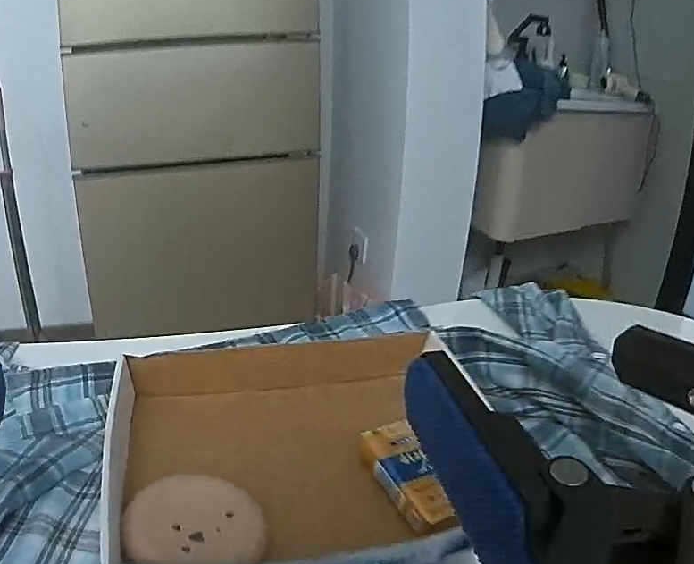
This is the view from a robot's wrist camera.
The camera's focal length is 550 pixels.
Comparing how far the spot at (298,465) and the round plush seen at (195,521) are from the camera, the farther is the spot at (298,465).
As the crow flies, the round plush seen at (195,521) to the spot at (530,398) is 26.6 centimetres.
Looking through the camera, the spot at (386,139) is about 142.3 centimetres away.
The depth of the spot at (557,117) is 145.0 centimetres.
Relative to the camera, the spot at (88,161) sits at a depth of 97.5 centimetres.
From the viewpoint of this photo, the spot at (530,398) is 41.5 centimetres away.
